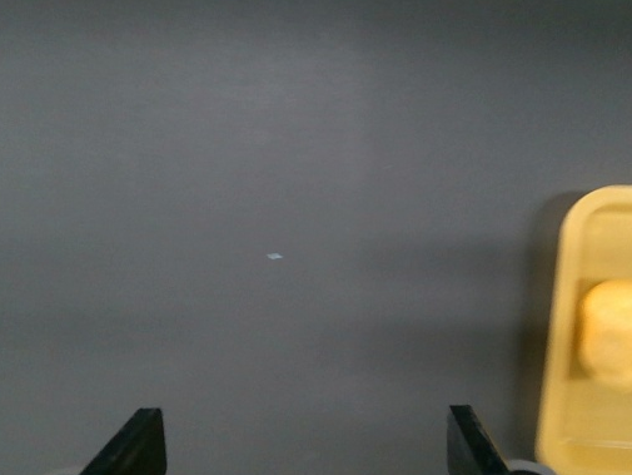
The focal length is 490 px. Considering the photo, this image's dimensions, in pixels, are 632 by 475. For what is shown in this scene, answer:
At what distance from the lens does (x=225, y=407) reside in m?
0.471

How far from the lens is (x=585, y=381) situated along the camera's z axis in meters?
0.410

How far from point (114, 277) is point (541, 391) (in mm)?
409

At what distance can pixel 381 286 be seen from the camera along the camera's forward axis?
43.0 cm

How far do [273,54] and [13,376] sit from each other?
0.411 m

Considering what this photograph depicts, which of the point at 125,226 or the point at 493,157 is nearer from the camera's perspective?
the point at 493,157

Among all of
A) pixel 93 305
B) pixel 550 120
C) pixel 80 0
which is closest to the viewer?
pixel 550 120

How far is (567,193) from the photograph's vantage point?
39.4cm

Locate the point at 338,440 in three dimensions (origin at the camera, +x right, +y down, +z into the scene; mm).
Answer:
(22, 195, 459)

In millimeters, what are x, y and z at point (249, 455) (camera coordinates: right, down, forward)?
(-66, 216, 475)

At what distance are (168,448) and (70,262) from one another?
0.680ft

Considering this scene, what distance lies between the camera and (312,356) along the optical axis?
0.449m

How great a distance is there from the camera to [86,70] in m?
0.440

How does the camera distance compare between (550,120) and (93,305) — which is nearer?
(550,120)

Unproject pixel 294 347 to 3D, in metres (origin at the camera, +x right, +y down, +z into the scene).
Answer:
(-0.019, 0.103, 0.451)

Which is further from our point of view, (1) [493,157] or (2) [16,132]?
(2) [16,132]

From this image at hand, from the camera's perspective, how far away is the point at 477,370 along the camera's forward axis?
42.9cm

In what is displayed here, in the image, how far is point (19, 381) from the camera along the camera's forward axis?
1.640 feet

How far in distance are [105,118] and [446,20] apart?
0.999 ft

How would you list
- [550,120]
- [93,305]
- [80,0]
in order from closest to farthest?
[550,120]
[80,0]
[93,305]

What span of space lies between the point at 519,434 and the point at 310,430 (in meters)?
0.196

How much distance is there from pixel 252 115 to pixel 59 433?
0.380 metres

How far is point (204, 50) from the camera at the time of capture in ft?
1.384
